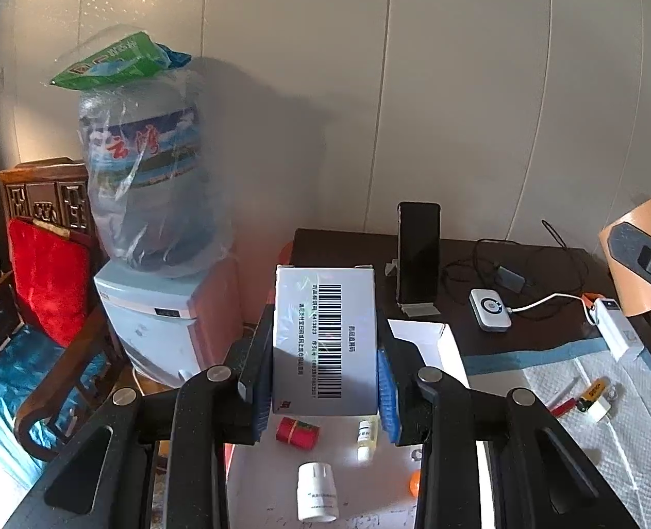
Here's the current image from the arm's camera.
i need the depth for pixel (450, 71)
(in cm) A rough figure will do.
Approx. 54 centimetres.
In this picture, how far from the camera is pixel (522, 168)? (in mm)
Approx. 641 millimetres.
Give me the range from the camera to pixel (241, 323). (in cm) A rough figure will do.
Approx. 88 centimetres.
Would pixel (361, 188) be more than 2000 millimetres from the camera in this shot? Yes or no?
No.
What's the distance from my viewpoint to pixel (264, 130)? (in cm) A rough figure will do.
Approx. 63 centimetres.
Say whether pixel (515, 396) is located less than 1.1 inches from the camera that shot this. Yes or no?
No.
